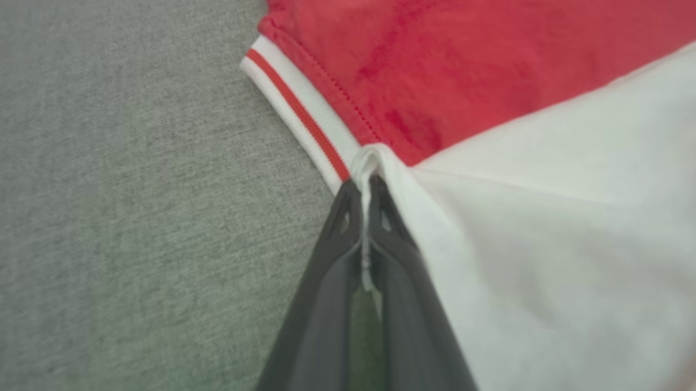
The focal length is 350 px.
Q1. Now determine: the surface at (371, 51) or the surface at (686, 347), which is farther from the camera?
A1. the surface at (371, 51)

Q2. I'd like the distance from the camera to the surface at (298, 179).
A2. 0.101 m

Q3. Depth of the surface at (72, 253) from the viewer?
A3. 0.098 m

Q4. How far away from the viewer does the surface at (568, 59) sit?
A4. 0.110 m

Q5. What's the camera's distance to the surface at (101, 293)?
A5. 0.093 m

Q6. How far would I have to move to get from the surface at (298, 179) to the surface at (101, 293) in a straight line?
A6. 0.061 m

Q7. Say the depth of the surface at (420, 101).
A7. 0.107 m

